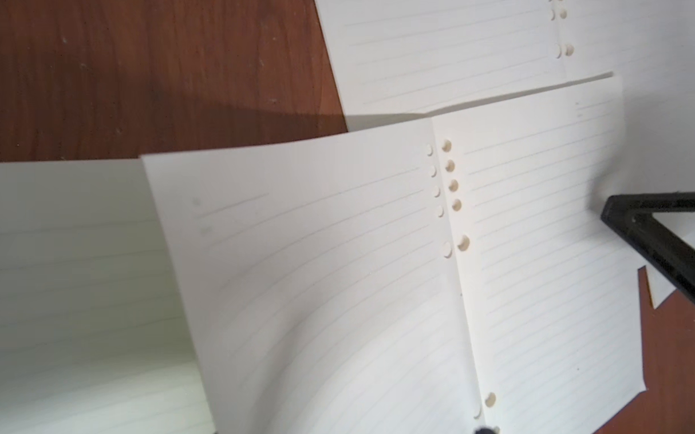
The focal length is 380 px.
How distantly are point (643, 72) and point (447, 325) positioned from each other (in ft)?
0.725

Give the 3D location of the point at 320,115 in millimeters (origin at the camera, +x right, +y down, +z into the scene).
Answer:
(-12, -40, 165)

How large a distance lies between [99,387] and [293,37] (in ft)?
0.468

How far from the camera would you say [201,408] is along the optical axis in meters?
0.150

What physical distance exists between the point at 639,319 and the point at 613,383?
4.9 centimetres

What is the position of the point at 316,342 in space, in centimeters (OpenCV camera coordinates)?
(-1.3, 5.1, 16.6)

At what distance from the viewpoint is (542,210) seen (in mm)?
223

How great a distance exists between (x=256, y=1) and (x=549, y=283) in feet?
0.693

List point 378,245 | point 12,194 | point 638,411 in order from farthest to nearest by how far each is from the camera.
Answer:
point 638,411, point 378,245, point 12,194

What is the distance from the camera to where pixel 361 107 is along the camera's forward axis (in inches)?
6.77

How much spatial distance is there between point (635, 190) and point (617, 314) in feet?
0.271

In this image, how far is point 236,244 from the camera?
0.498 feet

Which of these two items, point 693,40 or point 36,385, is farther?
point 693,40

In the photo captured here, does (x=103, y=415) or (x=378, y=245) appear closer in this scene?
(x=103, y=415)

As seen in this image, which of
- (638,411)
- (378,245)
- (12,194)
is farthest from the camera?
(638,411)

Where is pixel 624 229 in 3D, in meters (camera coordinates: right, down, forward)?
(0.160, 0.007, 0.216)

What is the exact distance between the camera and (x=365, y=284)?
0.576 feet

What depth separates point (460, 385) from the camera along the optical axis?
7.99 inches

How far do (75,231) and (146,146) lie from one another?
0.035 m

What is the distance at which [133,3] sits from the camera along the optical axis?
0.449 ft

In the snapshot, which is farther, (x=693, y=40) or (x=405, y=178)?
(x=693, y=40)

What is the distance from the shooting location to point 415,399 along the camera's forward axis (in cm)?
19.0

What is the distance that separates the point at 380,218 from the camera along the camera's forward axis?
6.99 inches
